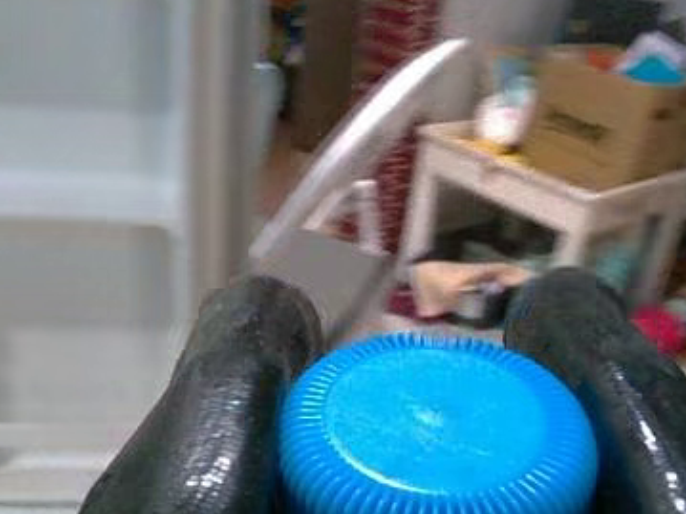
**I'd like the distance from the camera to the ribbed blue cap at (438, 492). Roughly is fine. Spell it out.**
six centimetres

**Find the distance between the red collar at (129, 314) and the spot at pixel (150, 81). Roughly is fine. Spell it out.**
no red collar visible

